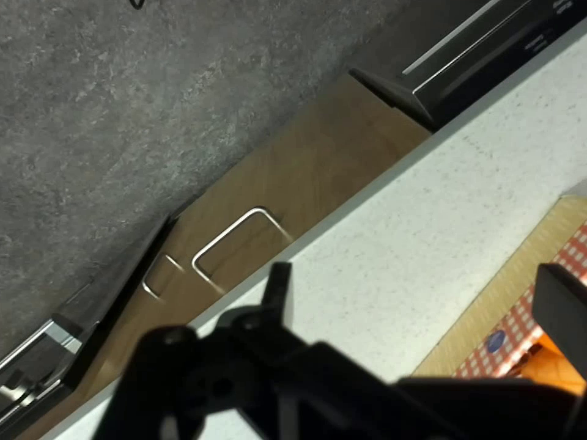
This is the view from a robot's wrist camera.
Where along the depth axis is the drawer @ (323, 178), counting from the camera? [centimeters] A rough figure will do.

Around 50 centimeters.

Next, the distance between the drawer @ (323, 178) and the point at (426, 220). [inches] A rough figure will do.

approx 7 inches

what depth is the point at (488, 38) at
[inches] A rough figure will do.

Roughly 14 inches.

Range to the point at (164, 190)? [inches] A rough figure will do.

Maybe 50 inches.

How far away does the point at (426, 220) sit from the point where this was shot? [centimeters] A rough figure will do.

35 centimeters or so.

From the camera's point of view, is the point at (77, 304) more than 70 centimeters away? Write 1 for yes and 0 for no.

1

